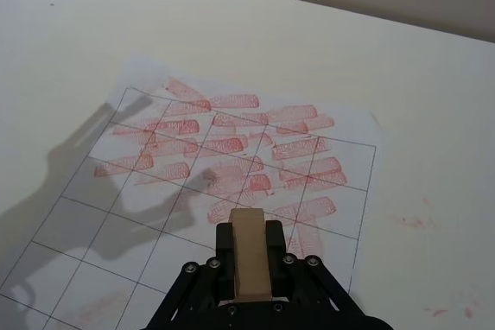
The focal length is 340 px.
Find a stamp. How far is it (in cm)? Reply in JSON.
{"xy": [249, 269], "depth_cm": 14.9}
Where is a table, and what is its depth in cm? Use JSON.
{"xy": [448, 92], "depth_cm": 24.8}
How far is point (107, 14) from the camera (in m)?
0.318
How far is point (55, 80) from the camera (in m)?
0.290
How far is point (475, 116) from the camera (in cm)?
23.7
